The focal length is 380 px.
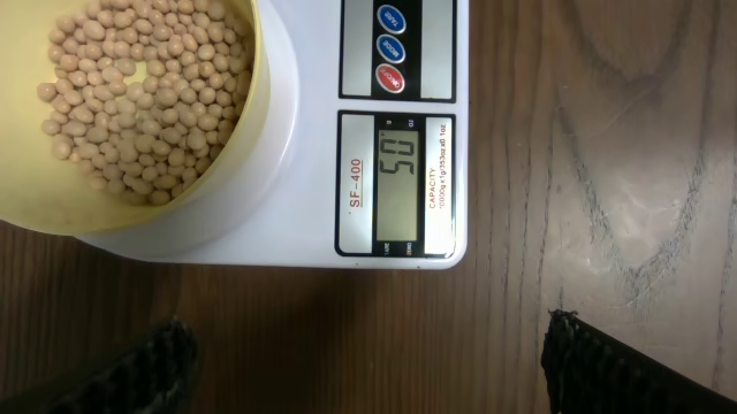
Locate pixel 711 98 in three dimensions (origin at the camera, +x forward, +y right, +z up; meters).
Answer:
(0.185, 0.170, 0.055)

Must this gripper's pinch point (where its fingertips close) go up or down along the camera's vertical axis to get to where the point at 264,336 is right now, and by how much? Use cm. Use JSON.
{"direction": "down", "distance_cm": 3.3}

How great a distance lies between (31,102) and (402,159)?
154mm

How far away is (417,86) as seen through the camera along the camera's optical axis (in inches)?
7.04

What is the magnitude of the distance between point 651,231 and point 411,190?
12.1 centimetres

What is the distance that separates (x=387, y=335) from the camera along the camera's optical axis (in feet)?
0.620

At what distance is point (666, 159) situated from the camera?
0.606ft

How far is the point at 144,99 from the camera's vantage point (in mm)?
150

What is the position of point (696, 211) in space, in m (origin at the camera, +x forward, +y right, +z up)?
(0.182, 0.160, -0.002)

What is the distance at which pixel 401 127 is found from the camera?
177mm

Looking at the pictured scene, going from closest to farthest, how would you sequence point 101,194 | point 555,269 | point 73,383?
1. point 73,383
2. point 101,194
3. point 555,269

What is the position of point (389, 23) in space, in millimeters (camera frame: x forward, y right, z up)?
(180, 9, 89)

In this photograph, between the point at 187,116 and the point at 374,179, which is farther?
the point at 374,179

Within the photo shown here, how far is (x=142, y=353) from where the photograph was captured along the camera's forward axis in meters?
0.078

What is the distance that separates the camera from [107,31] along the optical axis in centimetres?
15.7

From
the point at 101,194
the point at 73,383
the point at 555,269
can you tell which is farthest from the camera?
the point at 555,269

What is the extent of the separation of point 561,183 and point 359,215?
0.103m

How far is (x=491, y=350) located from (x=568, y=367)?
102 millimetres

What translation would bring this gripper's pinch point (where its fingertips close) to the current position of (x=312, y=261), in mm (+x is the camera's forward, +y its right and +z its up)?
(79, -26, 9)

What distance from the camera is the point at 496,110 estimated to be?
192mm

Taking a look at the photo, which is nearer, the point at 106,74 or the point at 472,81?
the point at 106,74

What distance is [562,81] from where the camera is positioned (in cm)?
19.1

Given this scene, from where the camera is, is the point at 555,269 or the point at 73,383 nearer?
the point at 73,383

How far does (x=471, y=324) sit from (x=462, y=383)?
0.029 m

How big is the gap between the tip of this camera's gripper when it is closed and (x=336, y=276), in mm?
96

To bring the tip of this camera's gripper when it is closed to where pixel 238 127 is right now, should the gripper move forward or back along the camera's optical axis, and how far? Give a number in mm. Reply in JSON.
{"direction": "forward", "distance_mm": 23}

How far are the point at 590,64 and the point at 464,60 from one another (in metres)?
0.068
